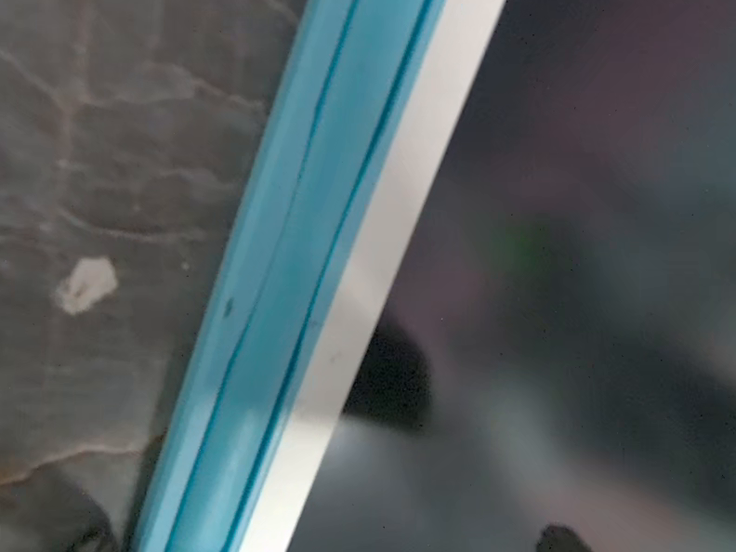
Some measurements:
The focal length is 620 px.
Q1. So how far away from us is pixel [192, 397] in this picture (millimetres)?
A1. I'd say 89 mm.

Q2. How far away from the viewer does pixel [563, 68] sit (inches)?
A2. Somewhere near 3.7 in.

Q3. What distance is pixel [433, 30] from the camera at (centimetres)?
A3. 8.2 cm.

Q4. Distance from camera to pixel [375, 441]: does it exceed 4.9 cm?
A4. Yes

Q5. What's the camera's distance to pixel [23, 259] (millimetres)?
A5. Its depth is about 73 mm.

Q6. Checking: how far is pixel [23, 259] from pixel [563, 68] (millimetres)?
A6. The distance is about 78 mm.

